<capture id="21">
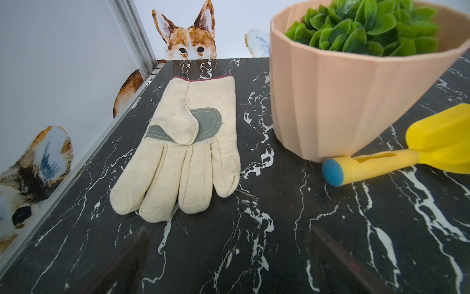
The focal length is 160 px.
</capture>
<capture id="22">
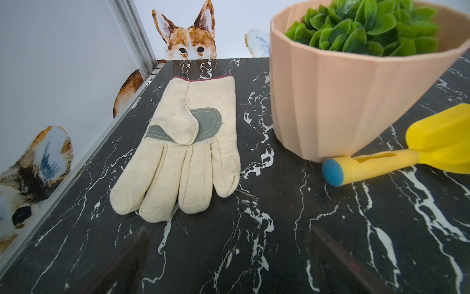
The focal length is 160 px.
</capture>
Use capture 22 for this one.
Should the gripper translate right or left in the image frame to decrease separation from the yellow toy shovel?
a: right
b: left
a: right
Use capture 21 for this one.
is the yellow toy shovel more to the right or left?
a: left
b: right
b: right
